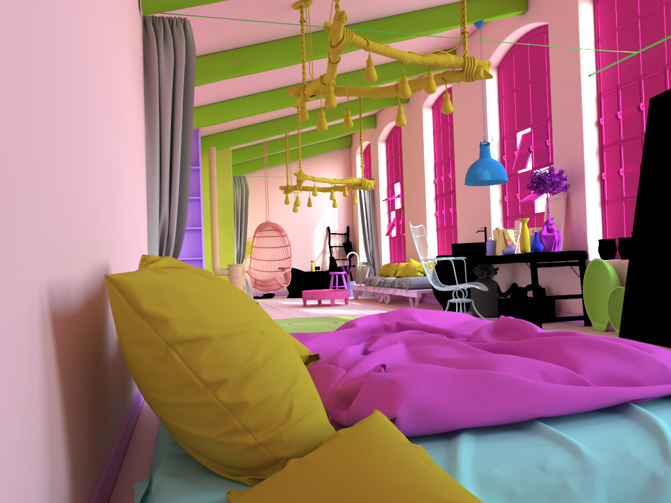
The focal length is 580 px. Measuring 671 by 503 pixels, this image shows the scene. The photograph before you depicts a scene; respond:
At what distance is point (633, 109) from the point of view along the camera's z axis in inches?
232

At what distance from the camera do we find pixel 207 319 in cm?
141

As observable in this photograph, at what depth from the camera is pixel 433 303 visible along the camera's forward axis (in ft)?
33.8

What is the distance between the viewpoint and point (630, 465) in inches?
62.4

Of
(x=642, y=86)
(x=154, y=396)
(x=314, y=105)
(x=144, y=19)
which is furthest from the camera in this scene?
(x=314, y=105)

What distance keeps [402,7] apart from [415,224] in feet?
16.5

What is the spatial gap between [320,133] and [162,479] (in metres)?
11.8

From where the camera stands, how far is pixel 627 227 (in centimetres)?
602

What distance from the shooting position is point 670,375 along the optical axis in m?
2.12

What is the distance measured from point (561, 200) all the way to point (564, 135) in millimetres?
745

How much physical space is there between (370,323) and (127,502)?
5.14 feet

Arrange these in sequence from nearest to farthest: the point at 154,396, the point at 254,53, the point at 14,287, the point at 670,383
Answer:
1. the point at 14,287
2. the point at 154,396
3. the point at 670,383
4. the point at 254,53

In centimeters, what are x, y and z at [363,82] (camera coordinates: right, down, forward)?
(42, -266, 882)

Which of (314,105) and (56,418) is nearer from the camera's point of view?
(56,418)

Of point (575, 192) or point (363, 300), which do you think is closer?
point (575, 192)

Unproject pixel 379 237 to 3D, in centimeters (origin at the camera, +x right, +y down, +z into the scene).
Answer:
(100, -47, 1316)

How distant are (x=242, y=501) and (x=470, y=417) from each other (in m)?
0.74

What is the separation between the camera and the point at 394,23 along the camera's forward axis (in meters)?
6.80

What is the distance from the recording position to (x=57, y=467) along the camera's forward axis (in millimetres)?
1296

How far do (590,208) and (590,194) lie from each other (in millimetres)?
157

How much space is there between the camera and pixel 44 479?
3.88 feet

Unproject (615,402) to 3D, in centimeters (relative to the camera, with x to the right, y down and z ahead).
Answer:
(92, 47, 190)

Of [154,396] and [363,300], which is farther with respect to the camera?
[363,300]
